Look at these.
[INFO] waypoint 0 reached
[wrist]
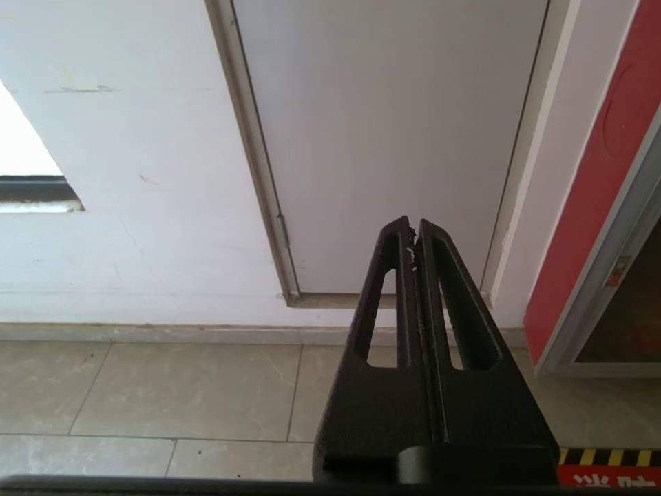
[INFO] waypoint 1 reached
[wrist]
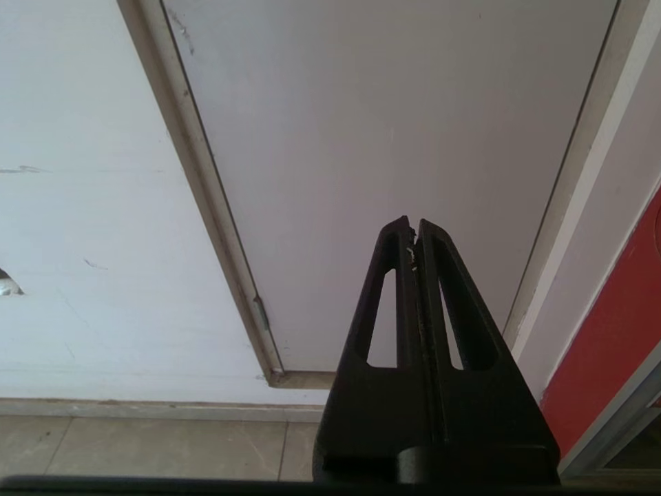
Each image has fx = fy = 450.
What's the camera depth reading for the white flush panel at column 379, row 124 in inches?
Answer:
22.8 inches.
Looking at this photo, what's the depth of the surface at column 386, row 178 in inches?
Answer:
25.1 inches.
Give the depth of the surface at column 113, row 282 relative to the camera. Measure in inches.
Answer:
32.5 inches.
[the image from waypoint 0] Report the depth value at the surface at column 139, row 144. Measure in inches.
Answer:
35.1 inches.
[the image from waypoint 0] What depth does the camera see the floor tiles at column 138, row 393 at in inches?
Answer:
50.1 inches.
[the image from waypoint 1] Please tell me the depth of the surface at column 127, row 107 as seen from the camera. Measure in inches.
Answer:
22.5 inches.
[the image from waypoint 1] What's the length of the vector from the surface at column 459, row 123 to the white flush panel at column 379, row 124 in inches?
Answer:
4.1 inches.
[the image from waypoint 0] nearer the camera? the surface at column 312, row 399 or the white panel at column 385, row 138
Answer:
The white panel at column 385, row 138.
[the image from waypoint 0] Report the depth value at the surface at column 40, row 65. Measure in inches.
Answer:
31.6 inches.
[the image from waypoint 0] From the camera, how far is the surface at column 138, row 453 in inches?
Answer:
46.0 inches.
